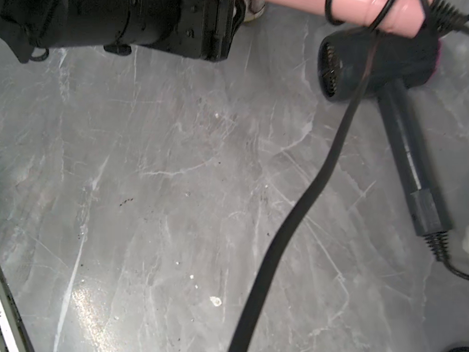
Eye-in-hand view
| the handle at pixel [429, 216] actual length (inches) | 6.4 |
